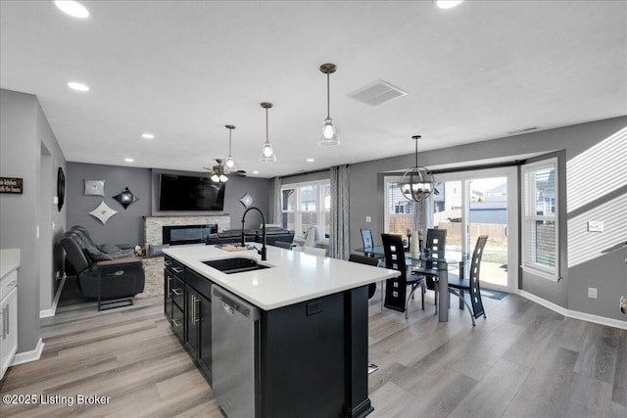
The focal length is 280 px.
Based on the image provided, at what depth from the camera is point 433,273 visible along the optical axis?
12.6ft

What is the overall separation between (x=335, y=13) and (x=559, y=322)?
14.1ft

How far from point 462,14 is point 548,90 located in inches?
65.8

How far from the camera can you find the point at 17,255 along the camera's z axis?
2.59m

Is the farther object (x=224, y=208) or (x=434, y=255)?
(x=224, y=208)

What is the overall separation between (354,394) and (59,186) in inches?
221

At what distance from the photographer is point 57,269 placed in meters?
4.69

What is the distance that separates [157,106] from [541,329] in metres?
5.00

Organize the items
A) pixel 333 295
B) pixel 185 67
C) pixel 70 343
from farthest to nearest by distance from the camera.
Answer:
pixel 70 343 > pixel 185 67 > pixel 333 295

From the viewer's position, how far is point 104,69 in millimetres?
2227

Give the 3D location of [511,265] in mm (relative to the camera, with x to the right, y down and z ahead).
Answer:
(3383, 969, 4844)

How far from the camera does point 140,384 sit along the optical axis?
228cm

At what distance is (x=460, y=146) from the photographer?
15.8ft

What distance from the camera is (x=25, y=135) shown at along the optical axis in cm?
266

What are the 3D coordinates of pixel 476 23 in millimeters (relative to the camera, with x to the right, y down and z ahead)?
(978, -1110, 1702)

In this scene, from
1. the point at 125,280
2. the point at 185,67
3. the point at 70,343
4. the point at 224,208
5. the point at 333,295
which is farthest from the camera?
the point at 224,208

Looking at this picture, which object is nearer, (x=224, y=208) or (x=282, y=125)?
(x=282, y=125)

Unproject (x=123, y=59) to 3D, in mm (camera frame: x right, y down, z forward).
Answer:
(-1392, -1101, 2086)

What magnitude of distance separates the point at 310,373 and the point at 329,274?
0.67 meters

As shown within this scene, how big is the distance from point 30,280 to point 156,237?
5.18 metres

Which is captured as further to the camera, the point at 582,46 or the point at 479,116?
the point at 479,116

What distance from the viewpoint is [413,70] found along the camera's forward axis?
228 cm

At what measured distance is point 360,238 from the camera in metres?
6.55
